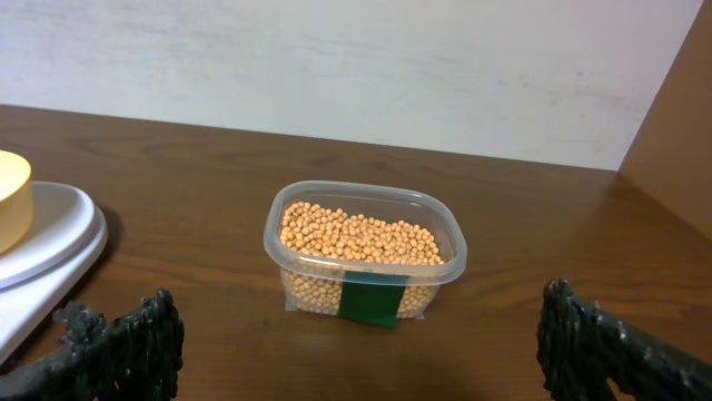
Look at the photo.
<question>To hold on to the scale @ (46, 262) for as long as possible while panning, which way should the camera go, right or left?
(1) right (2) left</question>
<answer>2</answer>
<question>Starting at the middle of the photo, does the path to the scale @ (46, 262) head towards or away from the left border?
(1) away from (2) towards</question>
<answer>2</answer>
